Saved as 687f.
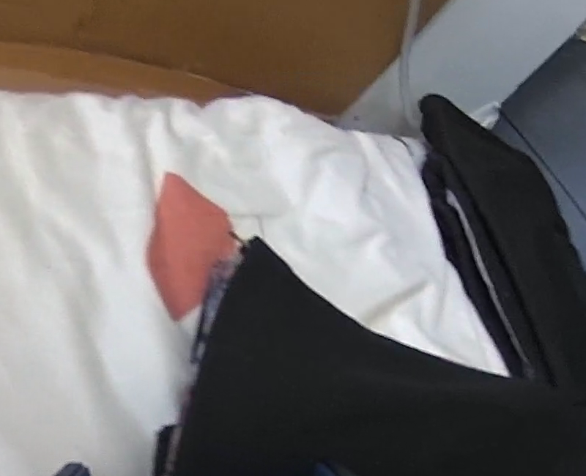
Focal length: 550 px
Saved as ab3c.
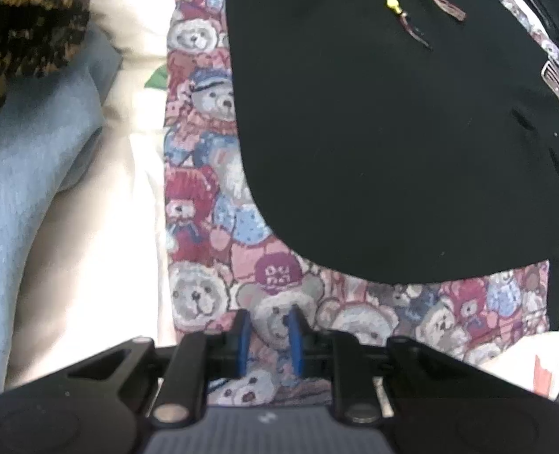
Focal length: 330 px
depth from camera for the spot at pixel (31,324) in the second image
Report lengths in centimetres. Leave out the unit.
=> 16.0
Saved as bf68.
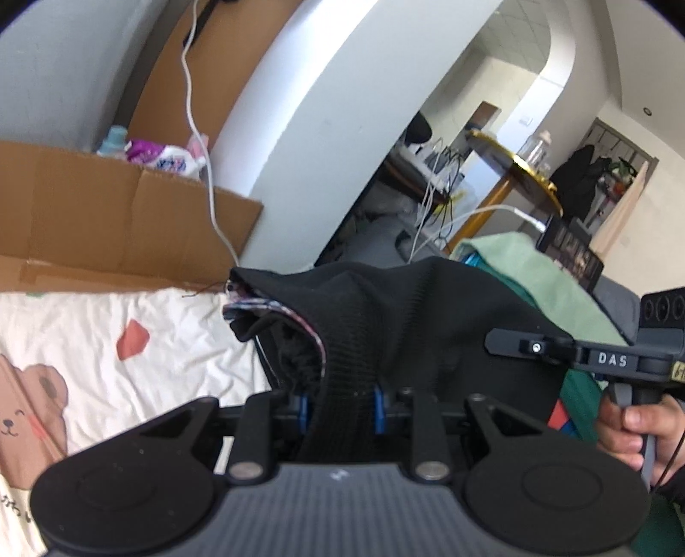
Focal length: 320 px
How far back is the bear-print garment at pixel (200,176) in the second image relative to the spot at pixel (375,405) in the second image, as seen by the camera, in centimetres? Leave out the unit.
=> 13.3
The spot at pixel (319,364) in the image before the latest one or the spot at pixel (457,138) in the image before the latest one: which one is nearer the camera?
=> spot at pixel (319,364) in the image before the latest one
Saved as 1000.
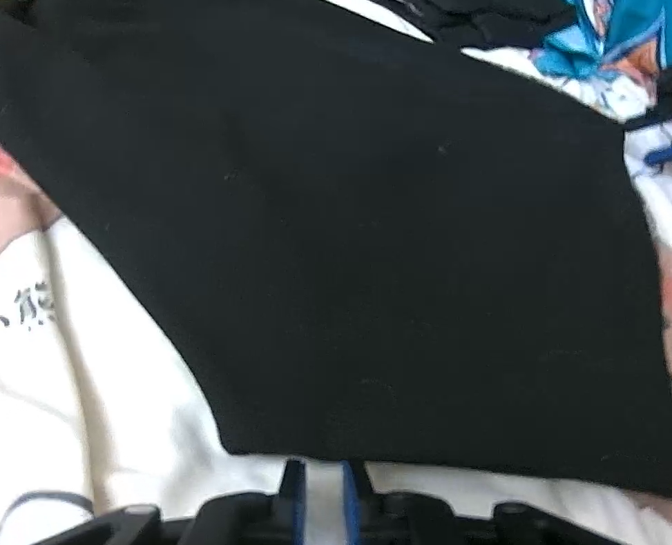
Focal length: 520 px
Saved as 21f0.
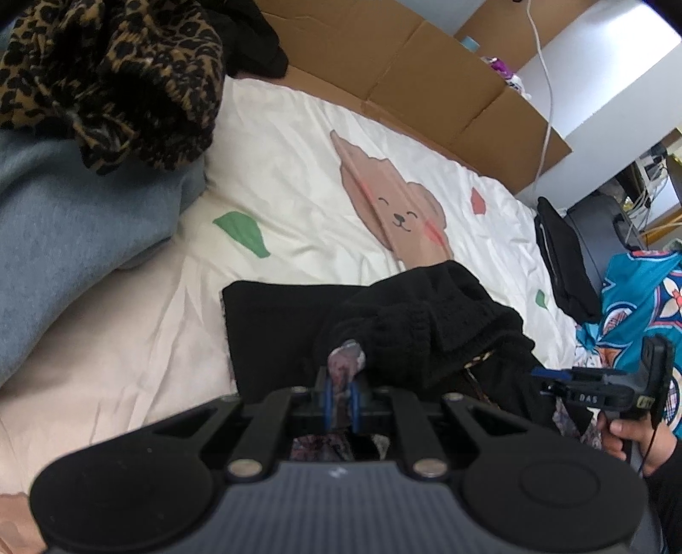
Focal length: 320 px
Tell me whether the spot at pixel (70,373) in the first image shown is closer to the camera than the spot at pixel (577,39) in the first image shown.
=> yes
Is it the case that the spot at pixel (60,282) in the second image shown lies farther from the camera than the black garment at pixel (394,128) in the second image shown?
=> no
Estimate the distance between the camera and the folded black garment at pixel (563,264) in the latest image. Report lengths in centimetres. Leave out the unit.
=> 57.7
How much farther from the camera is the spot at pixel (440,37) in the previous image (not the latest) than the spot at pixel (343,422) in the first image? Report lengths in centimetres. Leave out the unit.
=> 26.8
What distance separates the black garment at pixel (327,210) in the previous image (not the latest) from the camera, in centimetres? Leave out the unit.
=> 24.2
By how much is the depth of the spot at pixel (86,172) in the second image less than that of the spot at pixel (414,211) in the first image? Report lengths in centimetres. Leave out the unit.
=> 20.0
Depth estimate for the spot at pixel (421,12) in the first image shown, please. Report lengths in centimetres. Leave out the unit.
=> 38.8
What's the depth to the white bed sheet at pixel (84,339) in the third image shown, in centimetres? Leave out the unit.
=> 35.6
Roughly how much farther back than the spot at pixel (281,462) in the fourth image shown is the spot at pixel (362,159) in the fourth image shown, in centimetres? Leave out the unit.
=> 9.9
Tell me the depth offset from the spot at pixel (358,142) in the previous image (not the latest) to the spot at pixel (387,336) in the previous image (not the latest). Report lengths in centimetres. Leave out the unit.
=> -8.1
